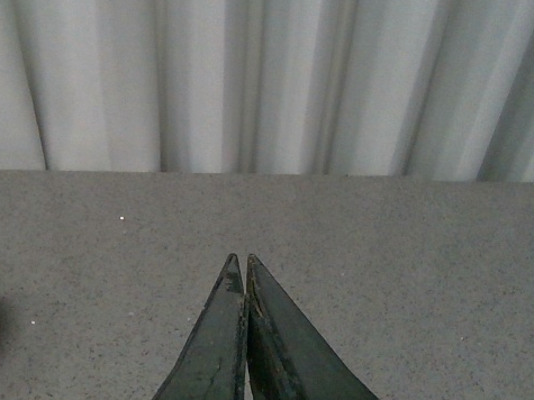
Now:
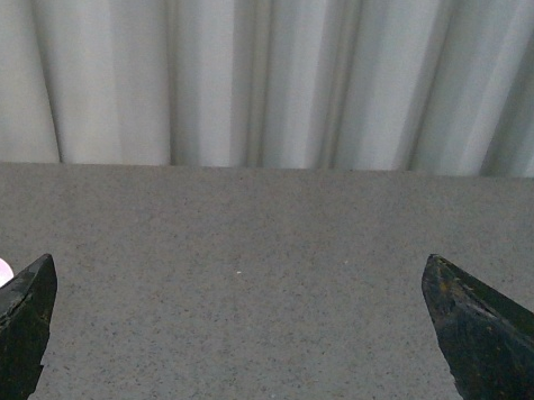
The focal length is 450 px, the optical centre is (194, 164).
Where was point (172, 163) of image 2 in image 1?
[162, 169]
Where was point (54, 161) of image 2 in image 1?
[39, 168]
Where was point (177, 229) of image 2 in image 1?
[167, 241]
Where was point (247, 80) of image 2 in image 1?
[239, 83]
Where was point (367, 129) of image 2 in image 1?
[362, 133]
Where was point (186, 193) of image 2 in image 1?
[176, 202]
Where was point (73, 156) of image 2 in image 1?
[59, 163]
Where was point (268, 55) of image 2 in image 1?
[260, 58]
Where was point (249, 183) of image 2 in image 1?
[241, 190]
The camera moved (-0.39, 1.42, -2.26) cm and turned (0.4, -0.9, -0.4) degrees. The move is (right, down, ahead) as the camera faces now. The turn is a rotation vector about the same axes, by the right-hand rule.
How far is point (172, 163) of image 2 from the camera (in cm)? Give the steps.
Same point in image 1: (162, 169)
Lens distortion: small
With the camera's turn undone = (162, 169) rotated by (-0.4, 0.9, 0.4) degrees = (169, 172)
Parallax in y = 172 - 163 = 9 px, too small to triangulate
Depth: about 74.6 cm
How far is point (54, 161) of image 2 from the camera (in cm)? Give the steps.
Same point in image 1: (39, 168)
Lens distortion: small
With the camera's turn undone = (39, 168) rotated by (-0.4, 0.9, 0.4) degrees = (47, 170)
Parallax in y = 170 - 161 = 9 px, too small to triangulate
Depth: about 72.2 cm
